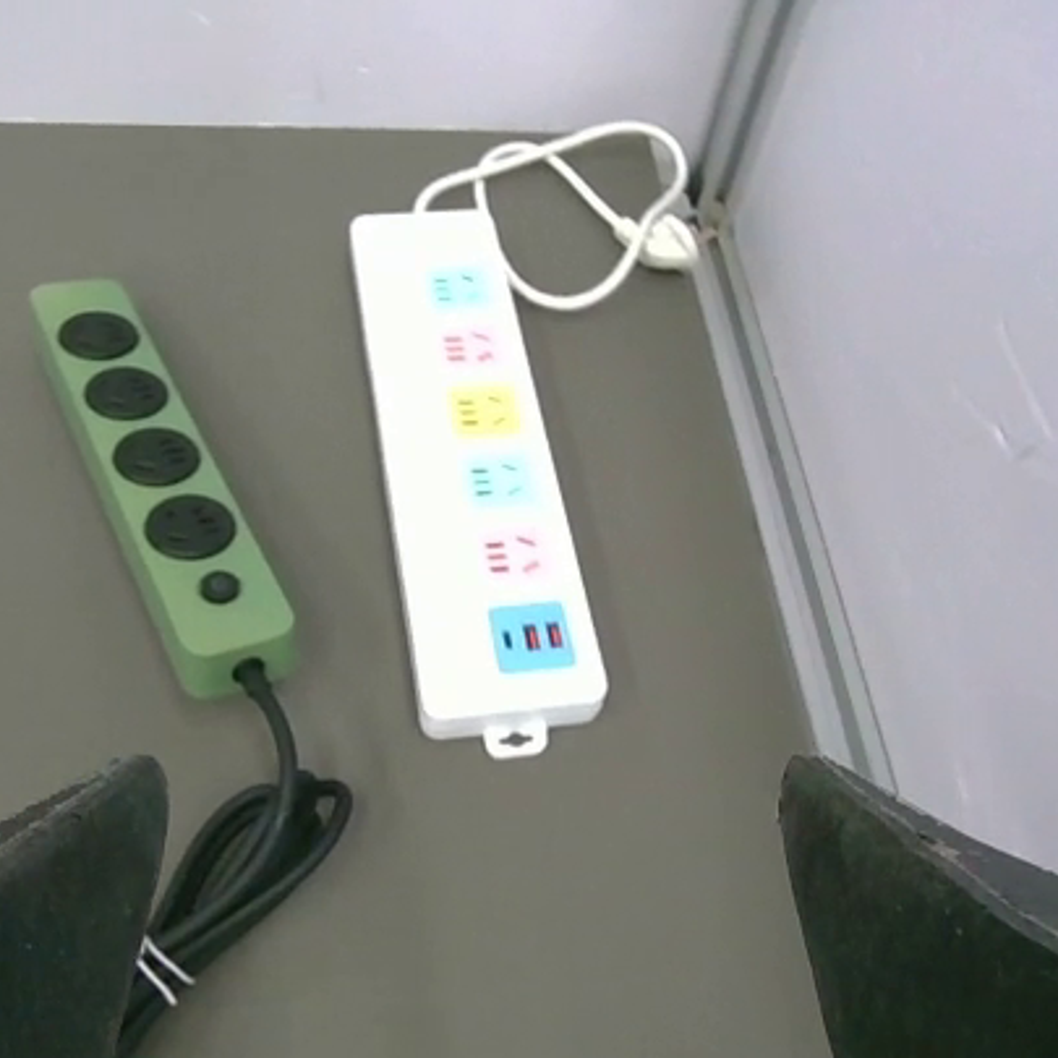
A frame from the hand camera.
is the green power strip seen at (160, 484) less than 3 centimetres across
no
Imagine someone sliding the green power strip seen at (160, 484) over to the white power strip seen at (479, 471). Right or left, in the image?
right
